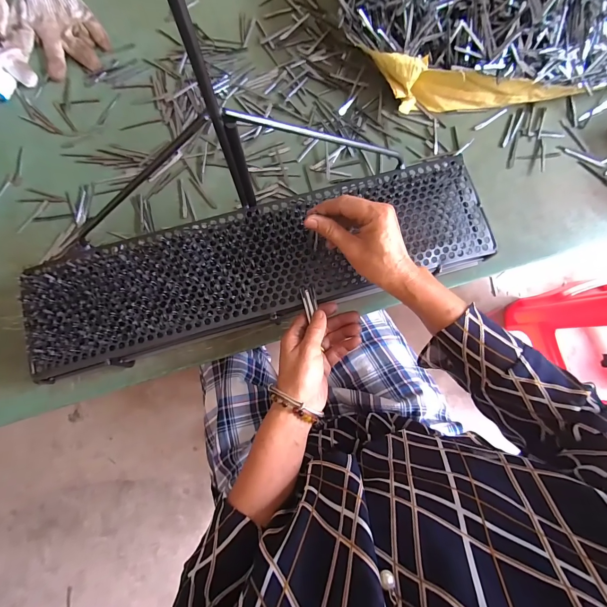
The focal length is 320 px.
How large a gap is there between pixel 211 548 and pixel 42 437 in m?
1.064

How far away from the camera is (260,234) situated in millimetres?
404

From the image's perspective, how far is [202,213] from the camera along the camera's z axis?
0.492 metres

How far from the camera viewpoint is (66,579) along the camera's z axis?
96.7 centimetres

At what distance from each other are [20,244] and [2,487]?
1.023m

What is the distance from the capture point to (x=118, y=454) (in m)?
1.011

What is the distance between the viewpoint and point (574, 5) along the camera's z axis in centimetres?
46.4

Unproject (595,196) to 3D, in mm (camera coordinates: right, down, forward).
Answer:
(468, -171, 509)

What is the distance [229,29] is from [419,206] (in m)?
0.533

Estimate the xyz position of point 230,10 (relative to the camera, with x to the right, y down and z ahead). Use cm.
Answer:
(-13.6, -54.5, 59.2)

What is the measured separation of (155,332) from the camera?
388 millimetres

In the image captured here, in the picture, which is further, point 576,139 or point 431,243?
point 576,139

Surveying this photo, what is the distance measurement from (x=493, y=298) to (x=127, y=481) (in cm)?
135.2

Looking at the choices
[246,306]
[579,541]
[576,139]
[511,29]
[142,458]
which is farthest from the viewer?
[142,458]

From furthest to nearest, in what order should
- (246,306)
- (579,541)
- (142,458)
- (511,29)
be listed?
(142,458) → (511,29) → (246,306) → (579,541)

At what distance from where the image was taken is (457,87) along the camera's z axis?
49.5 cm

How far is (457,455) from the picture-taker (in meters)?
0.298

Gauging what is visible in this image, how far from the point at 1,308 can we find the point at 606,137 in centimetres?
99.2

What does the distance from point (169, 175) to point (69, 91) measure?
9.13 inches

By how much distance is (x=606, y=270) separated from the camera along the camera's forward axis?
0.996 metres

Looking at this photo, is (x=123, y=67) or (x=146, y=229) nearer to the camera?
(x=146, y=229)

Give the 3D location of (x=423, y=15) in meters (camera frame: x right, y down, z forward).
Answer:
(0.175, -0.420, 0.463)

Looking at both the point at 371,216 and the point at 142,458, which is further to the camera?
the point at 142,458
